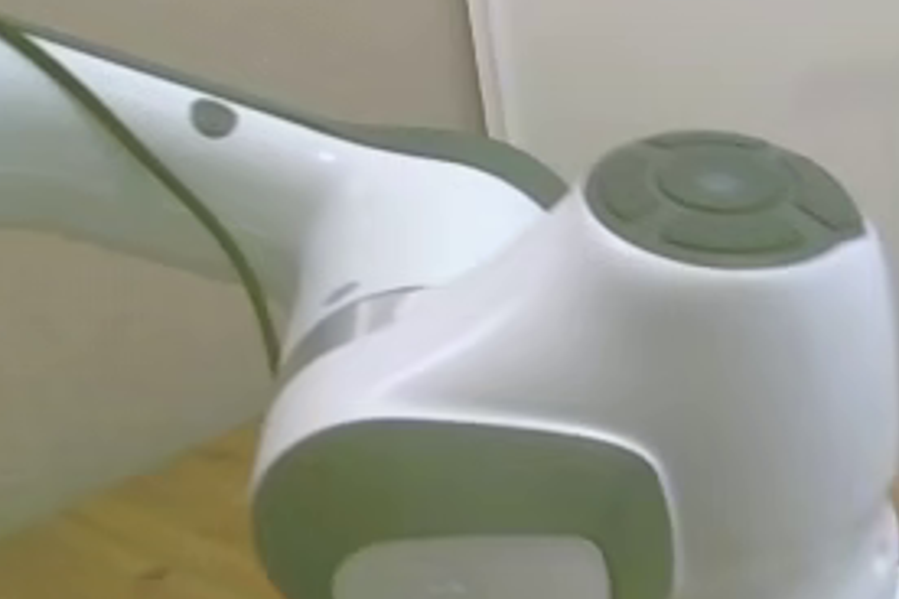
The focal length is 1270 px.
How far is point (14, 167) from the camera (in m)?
0.374
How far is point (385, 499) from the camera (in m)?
0.309
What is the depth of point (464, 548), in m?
0.313
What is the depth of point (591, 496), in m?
0.310
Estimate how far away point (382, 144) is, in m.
0.424
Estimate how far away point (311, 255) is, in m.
0.414
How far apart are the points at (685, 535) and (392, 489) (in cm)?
7.9
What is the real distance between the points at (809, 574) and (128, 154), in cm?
23.4
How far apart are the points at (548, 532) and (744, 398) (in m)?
0.057
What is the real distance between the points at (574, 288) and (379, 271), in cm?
7.9
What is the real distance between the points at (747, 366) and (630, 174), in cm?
5.7
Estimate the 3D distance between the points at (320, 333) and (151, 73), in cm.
10.7
